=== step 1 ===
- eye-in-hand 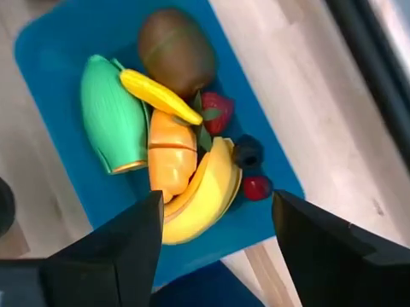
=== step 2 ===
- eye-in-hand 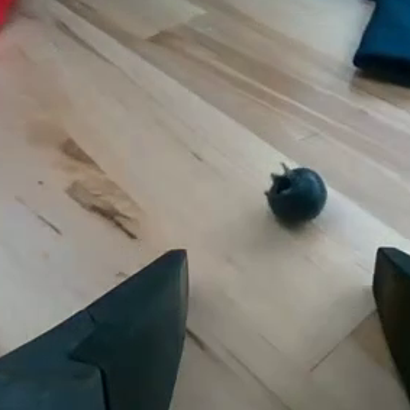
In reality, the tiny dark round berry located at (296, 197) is 14 millimetres wide.
